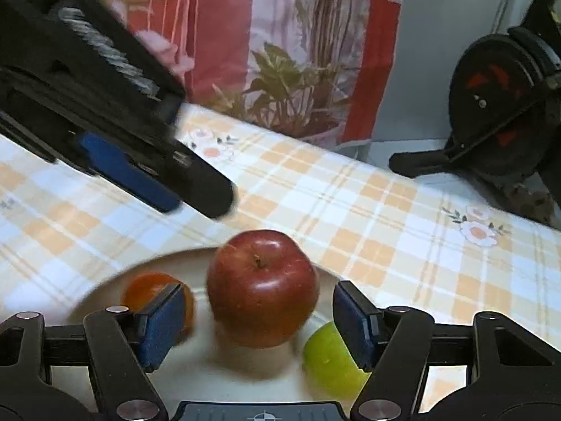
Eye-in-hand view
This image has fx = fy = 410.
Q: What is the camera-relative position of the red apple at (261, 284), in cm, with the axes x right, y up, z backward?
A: [0.1, -4.4, -19.7]
